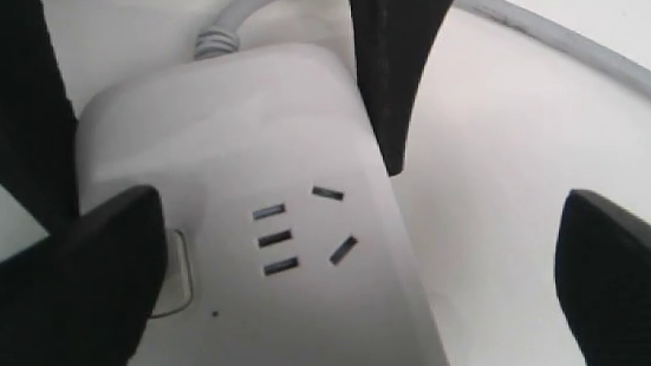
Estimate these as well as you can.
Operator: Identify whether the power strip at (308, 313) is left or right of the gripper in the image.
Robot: left
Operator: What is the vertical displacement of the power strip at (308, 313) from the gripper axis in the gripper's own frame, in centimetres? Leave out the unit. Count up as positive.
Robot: -1.6
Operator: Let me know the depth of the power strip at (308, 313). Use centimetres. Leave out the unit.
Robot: 12.8
